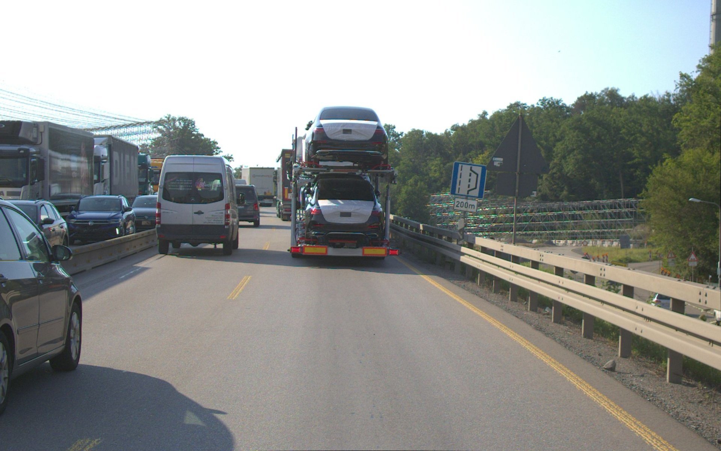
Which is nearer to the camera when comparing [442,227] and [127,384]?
[127,384]

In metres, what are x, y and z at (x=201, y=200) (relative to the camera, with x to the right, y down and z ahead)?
(-4.00, -0.53, 32.80)

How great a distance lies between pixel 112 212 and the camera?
1545 inches

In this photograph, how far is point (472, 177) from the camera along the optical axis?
3152 centimetres

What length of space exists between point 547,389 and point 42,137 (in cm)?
3160

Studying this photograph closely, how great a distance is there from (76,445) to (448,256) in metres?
25.8

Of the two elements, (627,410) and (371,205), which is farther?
(371,205)

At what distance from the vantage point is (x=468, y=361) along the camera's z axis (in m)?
12.7

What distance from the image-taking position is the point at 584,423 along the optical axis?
9.20m

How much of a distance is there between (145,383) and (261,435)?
2.57m

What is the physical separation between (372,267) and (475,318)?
12.0 m

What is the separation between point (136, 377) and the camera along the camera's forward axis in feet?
36.9

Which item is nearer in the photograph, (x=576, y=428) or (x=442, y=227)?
(x=576, y=428)

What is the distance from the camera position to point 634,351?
13.6 metres

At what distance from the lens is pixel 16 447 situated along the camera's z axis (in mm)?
8003

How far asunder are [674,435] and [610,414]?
33.7 inches

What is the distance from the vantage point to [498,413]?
9.60 meters

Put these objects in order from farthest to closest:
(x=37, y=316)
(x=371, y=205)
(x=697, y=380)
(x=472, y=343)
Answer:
(x=371, y=205) → (x=472, y=343) → (x=697, y=380) → (x=37, y=316)

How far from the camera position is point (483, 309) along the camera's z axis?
18895 mm

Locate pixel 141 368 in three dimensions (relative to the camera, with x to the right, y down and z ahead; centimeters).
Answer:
(-198, 134, 1174)

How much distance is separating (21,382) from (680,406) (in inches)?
208

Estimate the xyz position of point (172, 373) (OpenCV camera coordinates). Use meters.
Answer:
(-1.66, 1.35, 11.51)

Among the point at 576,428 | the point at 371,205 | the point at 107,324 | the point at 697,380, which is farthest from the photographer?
the point at 371,205
